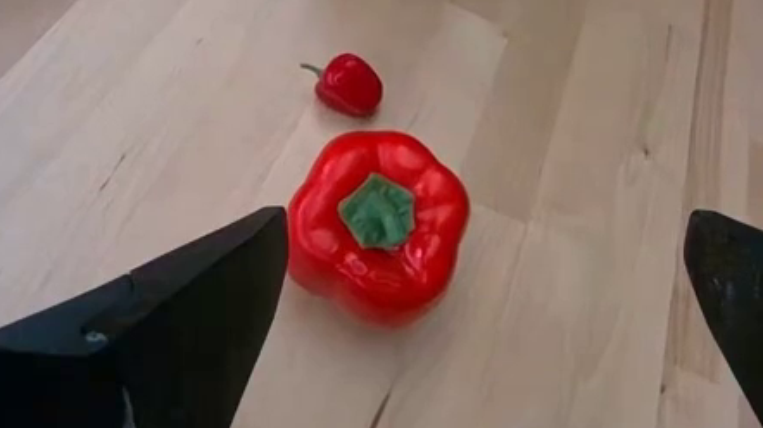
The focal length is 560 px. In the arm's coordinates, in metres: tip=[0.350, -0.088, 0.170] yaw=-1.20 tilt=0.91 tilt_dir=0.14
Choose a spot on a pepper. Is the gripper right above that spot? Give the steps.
Pepper: pixel (377, 218)
Spot straight below the gripper: (339, 374)
Error right in the picture ≈ -0.001 m
Error up in the picture ≈ 0.045 m
Picture right, in the arm's axes = (cos(yaw), sin(yaw)) = (cos(-1.20), sin(-1.20)) = (0.362, -0.932)
Picture up, in the arm's axes = (-sin(yaw), cos(yaw)) = (0.932, 0.362)
Move = error right × picture right + error up × picture up = -0.001 × (0.362, -0.932) + 0.045 × (0.932, 0.362) = (0.042, 0.017) m
Target = tip + move = (0.350, -0.088) + (0.042, 0.017) = (0.392, -0.071) m
Distance to move = √(0.042² + 0.017²) = 0.045 m
Lined up (within 0.02 m)? 0.045 ≥ 0.02, so no
